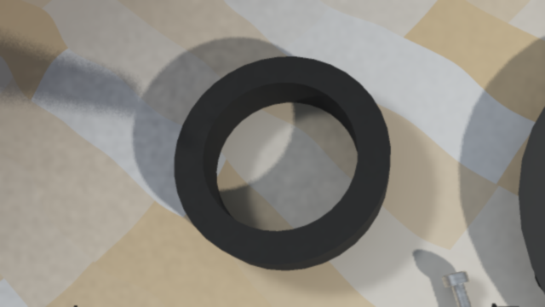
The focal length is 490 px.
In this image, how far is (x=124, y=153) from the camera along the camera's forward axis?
28.1cm

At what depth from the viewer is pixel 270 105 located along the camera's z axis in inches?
10.75

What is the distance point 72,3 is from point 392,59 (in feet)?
0.70

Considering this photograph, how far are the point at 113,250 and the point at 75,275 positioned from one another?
0.02 m

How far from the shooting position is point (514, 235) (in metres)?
0.23

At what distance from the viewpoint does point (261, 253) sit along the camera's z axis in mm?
222

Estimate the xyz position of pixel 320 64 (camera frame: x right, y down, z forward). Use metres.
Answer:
(0.024, -0.045, 0.249)

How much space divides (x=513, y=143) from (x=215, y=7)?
0.19 meters

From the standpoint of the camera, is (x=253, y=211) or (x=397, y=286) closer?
(x=397, y=286)

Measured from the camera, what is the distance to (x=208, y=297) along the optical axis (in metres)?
0.24

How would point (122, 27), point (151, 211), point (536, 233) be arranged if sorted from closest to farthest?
1. point (536, 233)
2. point (151, 211)
3. point (122, 27)

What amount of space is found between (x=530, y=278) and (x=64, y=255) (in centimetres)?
23.3

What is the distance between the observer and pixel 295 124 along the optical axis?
0.876 ft

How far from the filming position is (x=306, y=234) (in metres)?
0.22

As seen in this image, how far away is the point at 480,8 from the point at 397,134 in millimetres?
87

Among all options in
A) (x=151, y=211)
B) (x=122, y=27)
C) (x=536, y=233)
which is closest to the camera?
(x=536, y=233)

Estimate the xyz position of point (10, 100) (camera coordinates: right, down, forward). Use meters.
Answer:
(-0.165, -0.034, 0.309)

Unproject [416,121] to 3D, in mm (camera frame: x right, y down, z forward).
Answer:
(75, -17, 255)

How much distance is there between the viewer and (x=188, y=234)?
0.26 metres

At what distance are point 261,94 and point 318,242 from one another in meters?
0.09

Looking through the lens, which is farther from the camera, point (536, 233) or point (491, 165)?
point (491, 165)

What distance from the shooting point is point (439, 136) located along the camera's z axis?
25.0 centimetres

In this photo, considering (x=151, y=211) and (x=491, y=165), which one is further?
(x=151, y=211)
